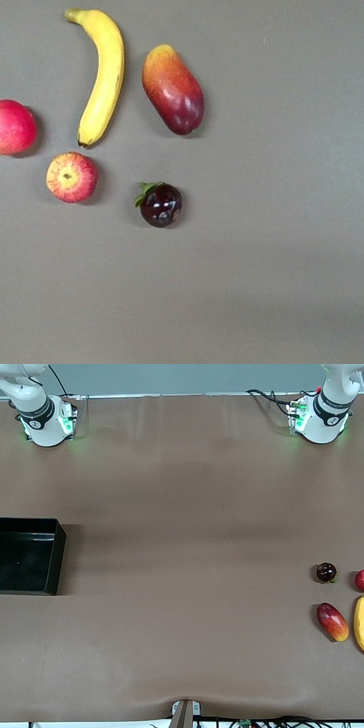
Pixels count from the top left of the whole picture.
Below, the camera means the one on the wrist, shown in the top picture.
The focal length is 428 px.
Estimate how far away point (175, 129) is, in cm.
57.7
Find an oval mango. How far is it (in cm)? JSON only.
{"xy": [173, 88], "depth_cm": 55.1}
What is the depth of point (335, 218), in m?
0.60
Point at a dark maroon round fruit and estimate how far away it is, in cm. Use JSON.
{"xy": [160, 205], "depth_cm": 57.7}
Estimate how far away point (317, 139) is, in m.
0.59
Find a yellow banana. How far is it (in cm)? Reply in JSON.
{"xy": [104, 73], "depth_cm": 57.2}
